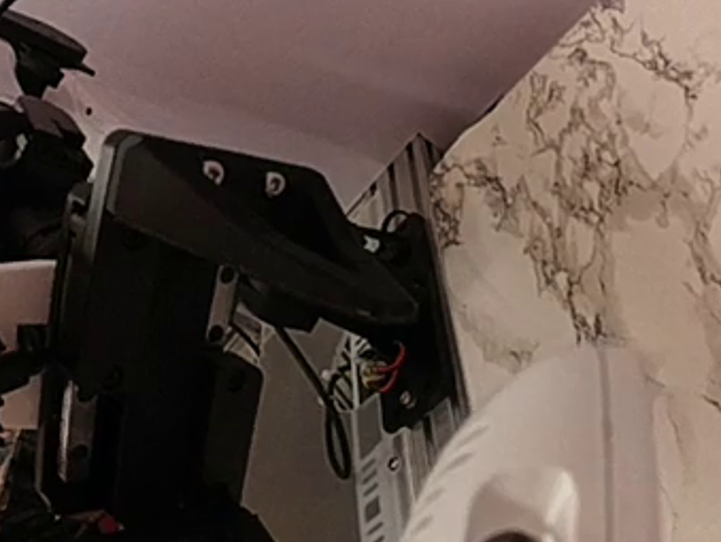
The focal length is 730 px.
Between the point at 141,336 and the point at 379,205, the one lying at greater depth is the point at 379,205.
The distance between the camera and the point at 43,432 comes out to 20.6cm.
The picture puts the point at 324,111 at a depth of 69.7cm.
